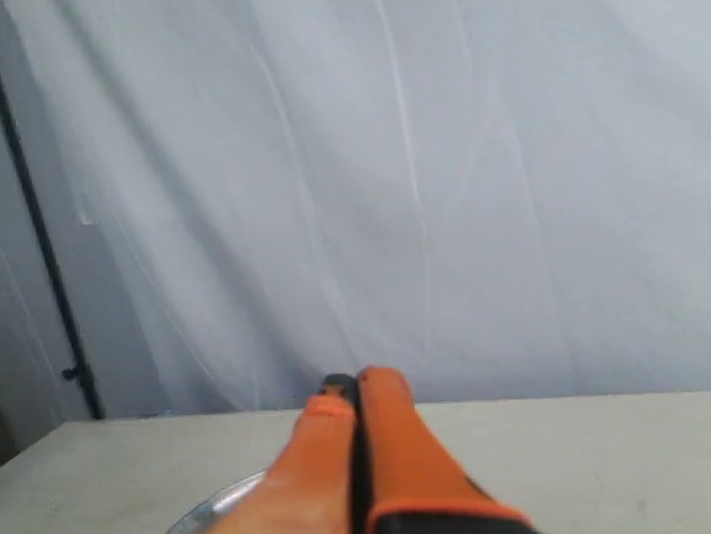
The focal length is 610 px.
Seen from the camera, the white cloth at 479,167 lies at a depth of sixty-seven centimetres.
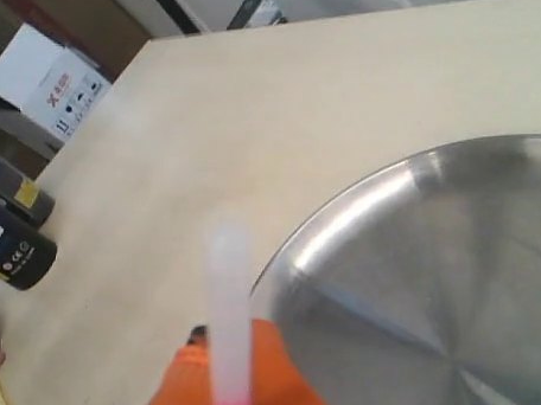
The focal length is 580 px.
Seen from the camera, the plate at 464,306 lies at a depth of thirty-two centimetres.
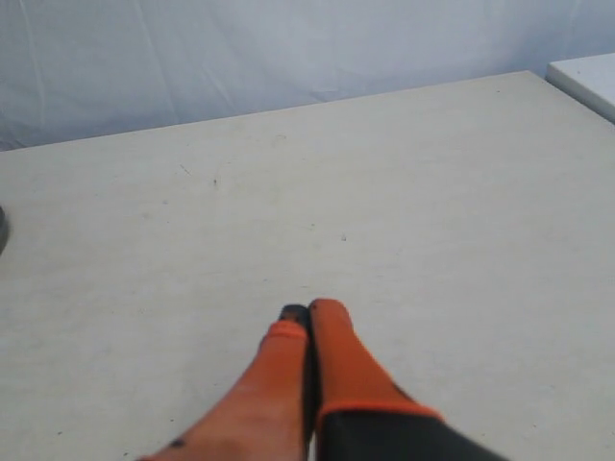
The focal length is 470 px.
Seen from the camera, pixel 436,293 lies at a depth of thirty-six centimetres.
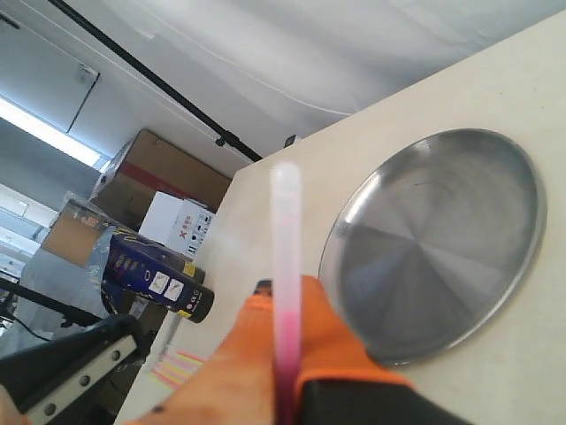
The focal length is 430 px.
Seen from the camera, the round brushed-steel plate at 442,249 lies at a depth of forty-three centimetres.
